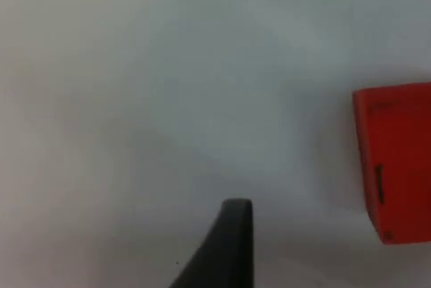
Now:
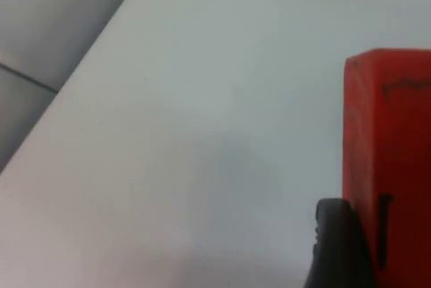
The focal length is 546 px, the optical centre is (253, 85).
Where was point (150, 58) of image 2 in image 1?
out of view
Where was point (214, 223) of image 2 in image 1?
[144, 175]
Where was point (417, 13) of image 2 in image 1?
out of view
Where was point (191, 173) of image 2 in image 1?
[99, 105]
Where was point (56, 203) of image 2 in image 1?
out of view
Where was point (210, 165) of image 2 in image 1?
[127, 89]
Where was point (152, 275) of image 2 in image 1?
[59, 261]
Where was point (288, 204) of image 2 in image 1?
[255, 135]
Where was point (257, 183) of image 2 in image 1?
[204, 109]
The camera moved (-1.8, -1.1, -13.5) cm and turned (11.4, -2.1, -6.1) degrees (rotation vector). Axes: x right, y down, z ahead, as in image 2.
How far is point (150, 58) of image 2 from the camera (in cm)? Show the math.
Same point in image 1: out of view, so can't triangulate
Depth ≈ 38.7 cm
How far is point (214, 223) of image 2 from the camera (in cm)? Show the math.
Same point in image 1: (144, 175)
Lens distortion: small
Corrected for the turn = (144, 175) rotated by (-11.4, 2.1, 6.1) degrees = (144, 279)
Disparity in x = 144 − 214 = -70 px
Pixels from centre = 144 − 253 = -109 px
Depth = (focal length × move right − pixels from centre × move ahead) ÷ disparity = (546 × (-1.8) − (-109) × (-13.5)) ÷ (-70) = (-982.8 − 1471.5) ÷ (-70) = -2454.3 ÷ (-70) = 35.1 cm
